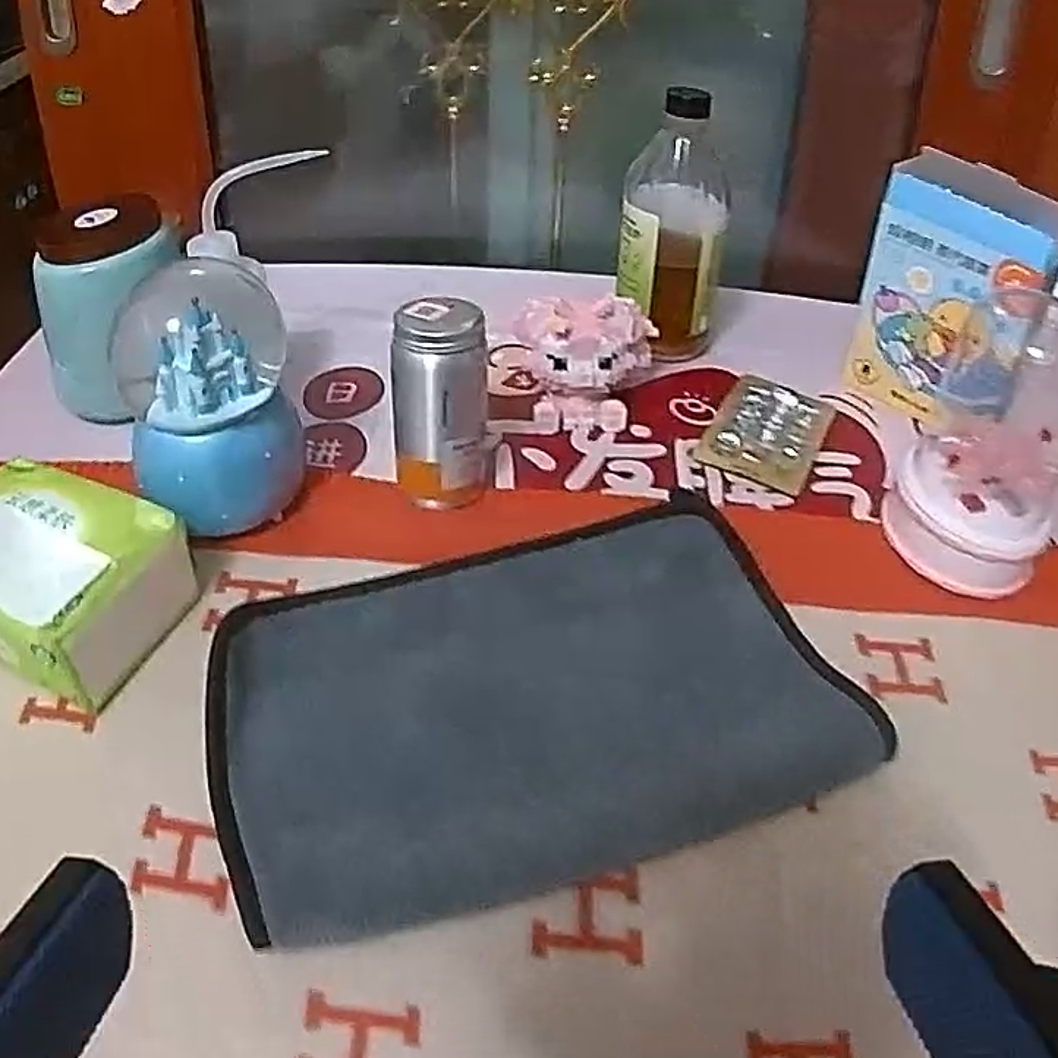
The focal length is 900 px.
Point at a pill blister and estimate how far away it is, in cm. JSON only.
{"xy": [761, 435], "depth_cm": 56.7}
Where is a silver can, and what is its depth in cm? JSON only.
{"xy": [438, 428], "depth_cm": 48.0}
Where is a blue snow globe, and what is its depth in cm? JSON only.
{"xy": [211, 413], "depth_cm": 45.9}
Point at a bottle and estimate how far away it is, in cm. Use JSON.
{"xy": [673, 238], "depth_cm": 55.8}
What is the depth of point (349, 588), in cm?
45.7
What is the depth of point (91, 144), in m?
0.690
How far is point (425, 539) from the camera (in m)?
0.500
